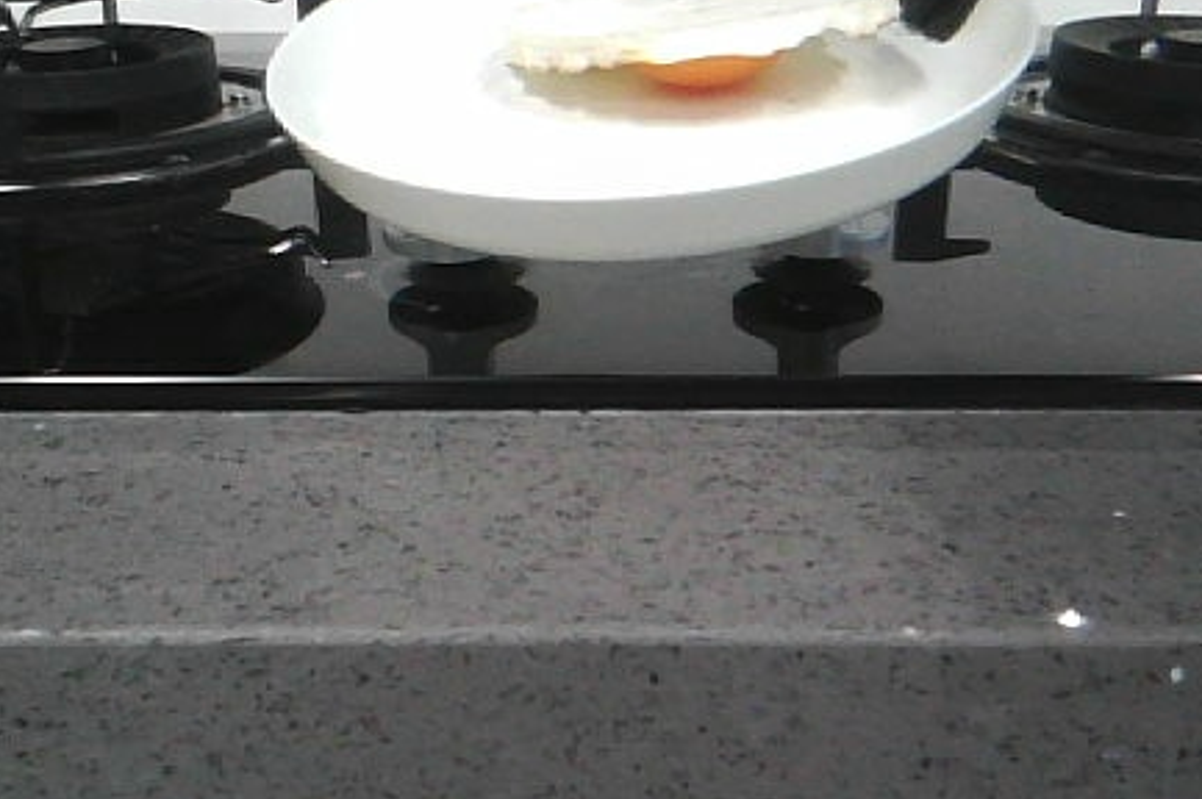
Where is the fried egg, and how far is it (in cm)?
(689, 34), 30.3 cm
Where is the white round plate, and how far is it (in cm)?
(392, 65), 37.8 cm
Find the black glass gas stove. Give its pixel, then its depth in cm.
(26, 206), 44.9 cm
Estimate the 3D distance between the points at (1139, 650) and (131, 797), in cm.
17.8
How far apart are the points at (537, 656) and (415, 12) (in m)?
0.226
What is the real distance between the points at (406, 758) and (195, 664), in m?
0.040
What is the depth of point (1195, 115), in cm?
47.0
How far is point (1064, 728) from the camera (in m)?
0.236
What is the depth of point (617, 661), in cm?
23.3
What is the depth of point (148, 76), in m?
0.492
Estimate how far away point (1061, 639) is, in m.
0.230
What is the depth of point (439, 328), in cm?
35.9
